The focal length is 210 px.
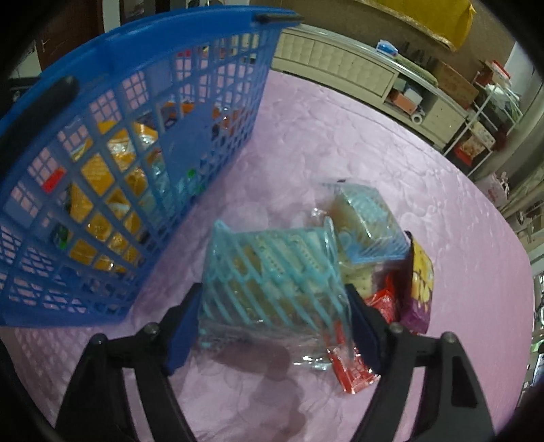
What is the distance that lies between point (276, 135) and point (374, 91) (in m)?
1.33

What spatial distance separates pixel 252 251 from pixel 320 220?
73 millimetres

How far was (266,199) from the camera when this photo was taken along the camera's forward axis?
15.5 centimetres

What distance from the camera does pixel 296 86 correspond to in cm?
25.6

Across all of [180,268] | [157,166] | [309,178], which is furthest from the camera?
[309,178]

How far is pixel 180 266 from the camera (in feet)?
0.41

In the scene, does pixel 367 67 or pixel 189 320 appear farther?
pixel 367 67

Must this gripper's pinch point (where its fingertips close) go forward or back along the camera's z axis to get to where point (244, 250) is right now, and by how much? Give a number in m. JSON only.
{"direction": "back", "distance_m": 0.030}

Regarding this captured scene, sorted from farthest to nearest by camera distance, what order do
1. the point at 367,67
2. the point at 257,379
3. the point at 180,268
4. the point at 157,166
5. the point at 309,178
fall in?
the point at 367,67, the point at 309,178, the point at 180,268, the point at 257,379, the point at 157,166

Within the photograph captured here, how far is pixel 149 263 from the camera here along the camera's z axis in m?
0.11

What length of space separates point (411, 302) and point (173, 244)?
0.16 meters

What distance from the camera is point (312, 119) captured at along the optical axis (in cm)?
21.6

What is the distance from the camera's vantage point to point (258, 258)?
95mm

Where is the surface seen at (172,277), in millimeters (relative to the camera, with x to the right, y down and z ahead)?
(-64, 30, 120)

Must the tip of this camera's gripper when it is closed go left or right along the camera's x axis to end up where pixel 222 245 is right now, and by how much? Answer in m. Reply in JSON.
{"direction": "left", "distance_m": 0.027}

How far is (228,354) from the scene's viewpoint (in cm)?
10.5

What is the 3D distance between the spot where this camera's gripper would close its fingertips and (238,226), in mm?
48

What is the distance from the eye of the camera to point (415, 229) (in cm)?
17.0

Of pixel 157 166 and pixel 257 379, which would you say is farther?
pixel 257 379

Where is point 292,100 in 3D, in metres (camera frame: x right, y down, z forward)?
(0.025, -0.168, 0.230)

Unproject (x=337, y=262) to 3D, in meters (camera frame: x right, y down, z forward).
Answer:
(0.032, 0.015, 0.100)

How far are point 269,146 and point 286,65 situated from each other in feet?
4.53

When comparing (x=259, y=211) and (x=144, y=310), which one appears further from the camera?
(x=259, y=211)

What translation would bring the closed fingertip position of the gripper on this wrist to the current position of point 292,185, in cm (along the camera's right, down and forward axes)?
(1.5, -7.3, 3.6)

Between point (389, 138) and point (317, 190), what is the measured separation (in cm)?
16.9

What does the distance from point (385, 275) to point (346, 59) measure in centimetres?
139.6

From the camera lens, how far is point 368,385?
0.10 m
